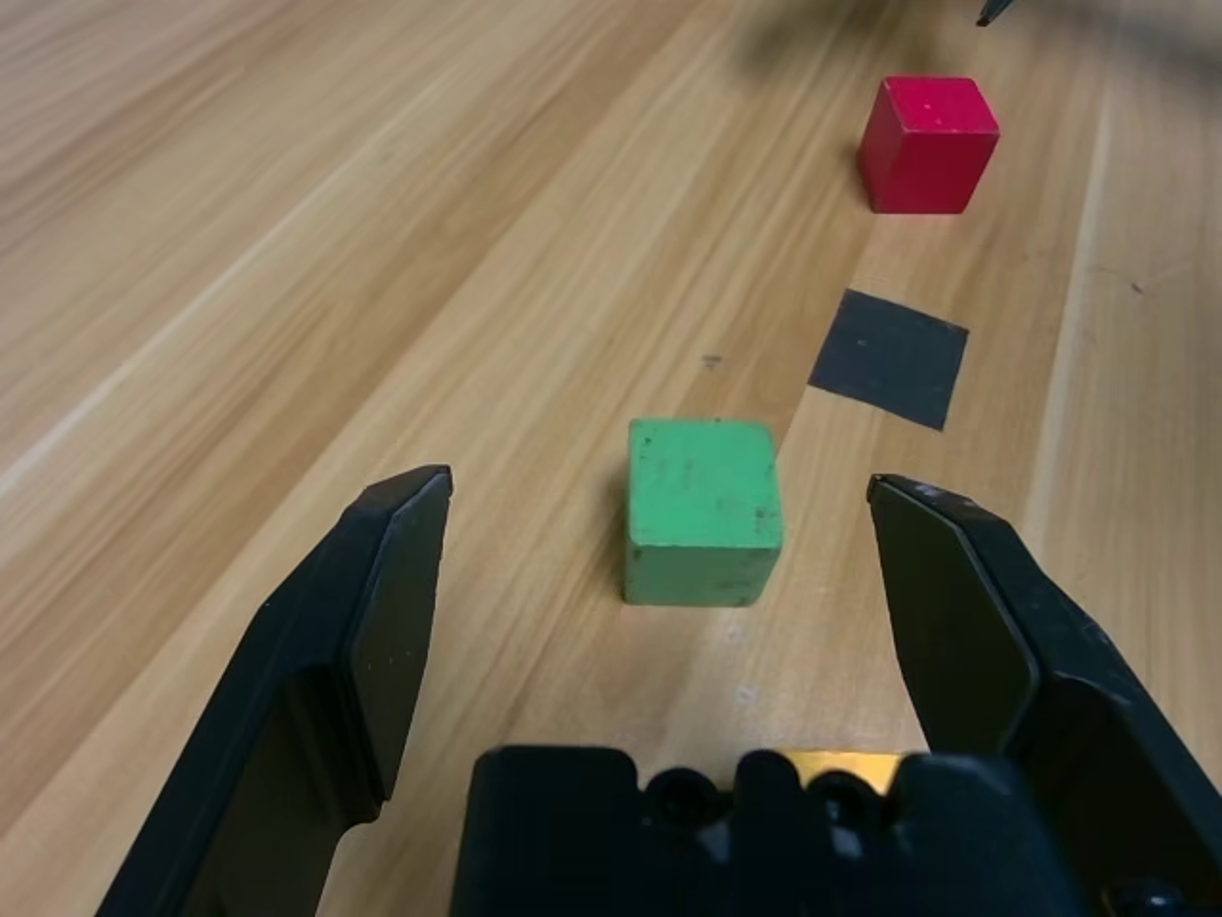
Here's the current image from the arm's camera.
From the image, the width of the red block located at x=930, y=138 is estimated at 5.4 cm.
